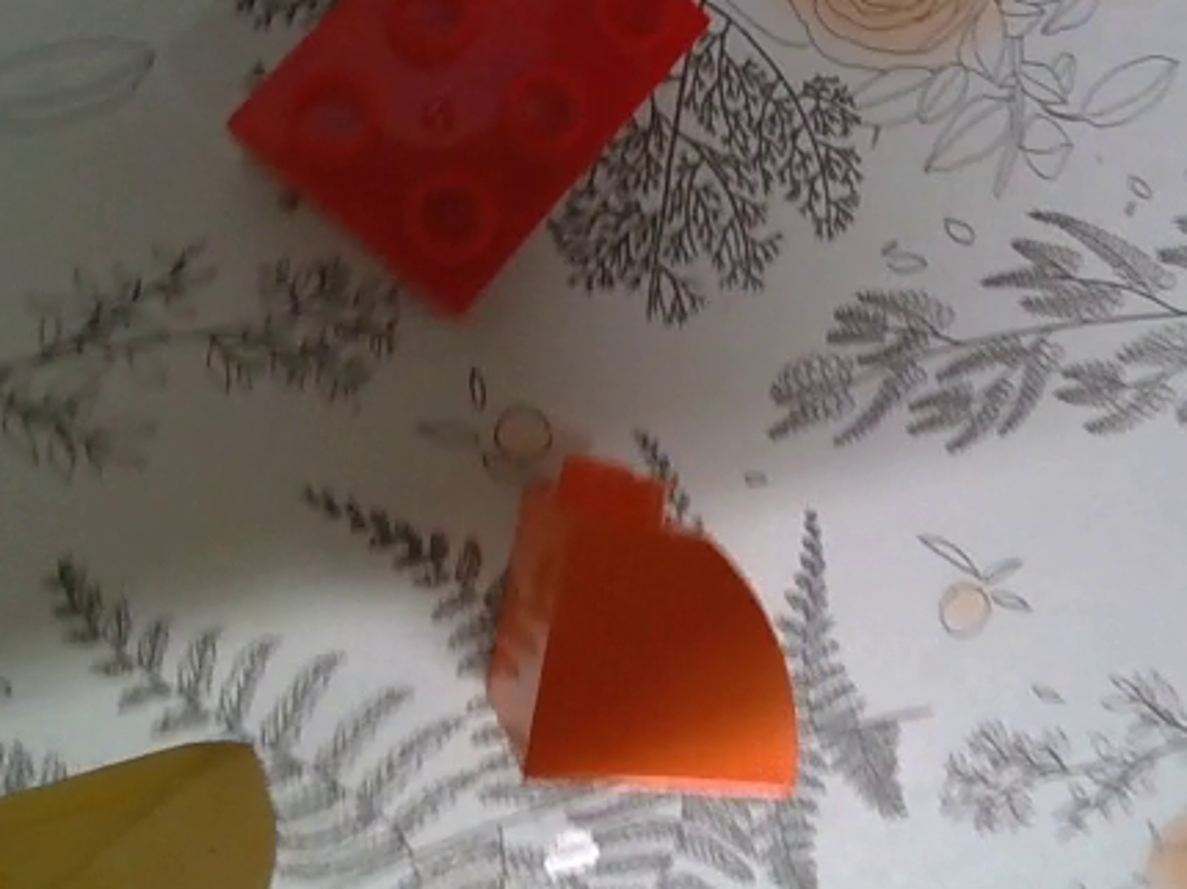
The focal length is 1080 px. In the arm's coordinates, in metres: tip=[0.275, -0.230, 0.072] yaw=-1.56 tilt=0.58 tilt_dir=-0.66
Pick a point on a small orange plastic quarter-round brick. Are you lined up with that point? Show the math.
Small orange plastic quarter-round brick: pixel (650, 652)
Going straight down, the gripper lands at: (657, 704)
Offset right in the image ≈ -0.001 m
Offset up in the image ≈ 0.006 m
Image right, in the arm's axes = (cos(yaw), sin(yaw)) = (cos(-1.56), sin(-1.56)) = (0.011, -1.000)
Image up, in the arm's axes = (-sin(yaw), cos(yaw)) = (1.000, 0.011)
Move = offset right * image right + offset up * image up = -0.001 * (0.011, -1.000) + 0.006 * (1.000, 0.011) = (0.006, 0.001) m
New position = tip + move = (0.275, -0.230) + (0.006, 0.001) = (0.281, -0.229) m
Distance to move = sqrt(0.006^2 + 0.001^2) = 0.006 m
Lined up (within 0.02 m)? 0.006 < 0.02, so yes
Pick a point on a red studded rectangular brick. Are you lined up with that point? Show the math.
Red studded rectangular brick: pixel (473, 70)
Going straight down, the gripper lands at: (657, 704)
Offset right in the image ≈ -0.017 m
Offset up in the image ≈ 0.071 m
Image right, in the arm's axes = (cos(yaw), sin(yaw)) = (cos(-1.56), sin(-1.56)) = (0.011, -1.000)
Image up, in the arm's axes = (-sin(yaw), cos(yaw)) = (1.000, 0.011)
Move = offset right * image right + offset up * image up = -0.017 * (0.011, -1.000) + 0.071 * (1.000, 0.011) = (0.071, 0.018) m
New position = tip + move = (0.275, -0.230) + (0.071, 0.018) = (0.346, -0.212) m
Distance to move = sqrt(0.071^2 + 0.018^2) = 0.073 m
Lined up (within 0.02 m)? 0.073 >= 0.02, so no
